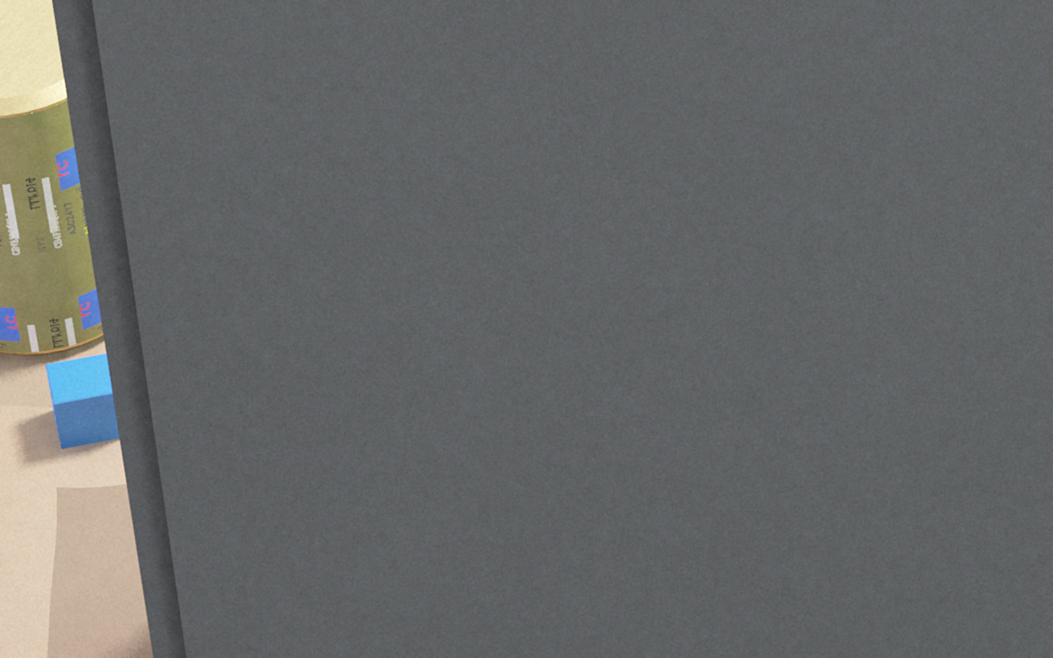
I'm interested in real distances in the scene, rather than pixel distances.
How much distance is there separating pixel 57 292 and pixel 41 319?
0.041ft

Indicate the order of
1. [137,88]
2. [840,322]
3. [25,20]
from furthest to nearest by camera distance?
[25,20], [840,322], [137,88]

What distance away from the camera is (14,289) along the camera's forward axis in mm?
1012

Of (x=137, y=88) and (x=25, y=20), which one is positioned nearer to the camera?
(x=137, y=88)

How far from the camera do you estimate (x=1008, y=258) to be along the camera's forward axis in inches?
16.98

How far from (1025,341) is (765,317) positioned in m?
0.042

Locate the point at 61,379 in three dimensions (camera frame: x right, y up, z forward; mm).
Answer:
(-155, -17, 995)

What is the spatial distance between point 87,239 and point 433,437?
0.595 m

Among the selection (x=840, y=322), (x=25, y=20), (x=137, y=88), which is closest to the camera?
(x=137, y=88)

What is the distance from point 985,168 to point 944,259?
0.054ft

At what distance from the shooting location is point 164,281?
405 millimetres

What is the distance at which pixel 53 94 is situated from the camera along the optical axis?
0.970 m

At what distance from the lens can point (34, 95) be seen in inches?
38.10

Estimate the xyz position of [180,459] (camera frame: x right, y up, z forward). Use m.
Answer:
(-0.049, -0.019, 0.426)

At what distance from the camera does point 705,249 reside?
0.419 m

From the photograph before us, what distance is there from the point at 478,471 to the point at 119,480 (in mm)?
564

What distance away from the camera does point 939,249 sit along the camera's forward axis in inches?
16.83

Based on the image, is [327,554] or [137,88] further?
[327,554]

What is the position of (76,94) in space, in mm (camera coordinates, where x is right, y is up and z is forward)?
(-58, 30, 387)

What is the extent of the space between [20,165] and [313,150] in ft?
1.970

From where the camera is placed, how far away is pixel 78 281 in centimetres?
101.8

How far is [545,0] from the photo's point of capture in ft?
1.270

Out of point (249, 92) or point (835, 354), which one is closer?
point (249, 92)
